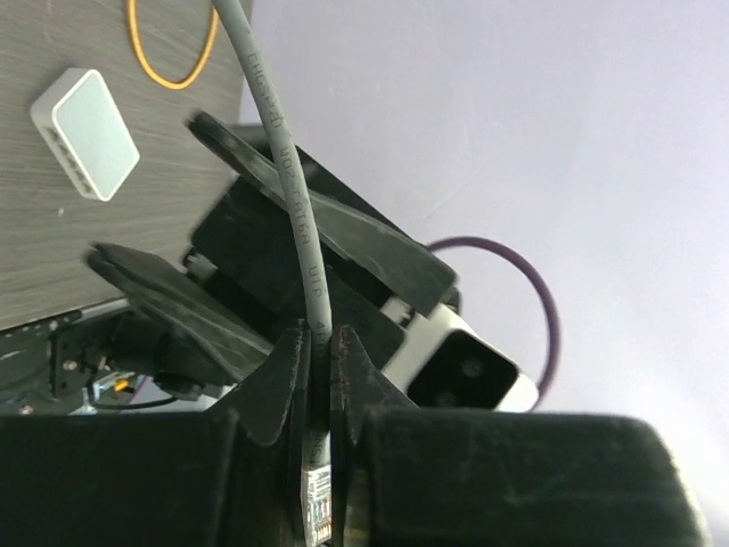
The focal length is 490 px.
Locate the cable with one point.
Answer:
(281,137)

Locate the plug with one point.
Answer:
(316, 501)

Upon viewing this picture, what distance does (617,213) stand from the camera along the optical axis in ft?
2.383

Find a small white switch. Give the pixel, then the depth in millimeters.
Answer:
(84, 131), 405 millimeters

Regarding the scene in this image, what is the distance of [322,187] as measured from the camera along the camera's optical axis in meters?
0.200

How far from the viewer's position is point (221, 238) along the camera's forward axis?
0.203 meters

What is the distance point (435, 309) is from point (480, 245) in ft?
1.890

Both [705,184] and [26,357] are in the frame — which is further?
[705,184]

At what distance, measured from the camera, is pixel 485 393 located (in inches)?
8.32

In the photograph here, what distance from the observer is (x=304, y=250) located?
12.8cm

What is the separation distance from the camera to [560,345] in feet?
2.517

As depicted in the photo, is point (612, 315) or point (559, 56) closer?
point (559, 56)

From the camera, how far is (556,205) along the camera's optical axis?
0.735 meters

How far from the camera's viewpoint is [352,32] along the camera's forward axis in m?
0.734

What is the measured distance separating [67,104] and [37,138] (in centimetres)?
3.9

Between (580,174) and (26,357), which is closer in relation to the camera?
(26,357)

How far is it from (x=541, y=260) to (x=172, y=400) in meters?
0.551

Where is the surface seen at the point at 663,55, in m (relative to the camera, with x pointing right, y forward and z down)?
(0.399, 0.688, -0.292)

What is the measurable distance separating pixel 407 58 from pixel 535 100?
0.194 metres

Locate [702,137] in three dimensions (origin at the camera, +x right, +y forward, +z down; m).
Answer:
(0.454, 0.698, -0.184)
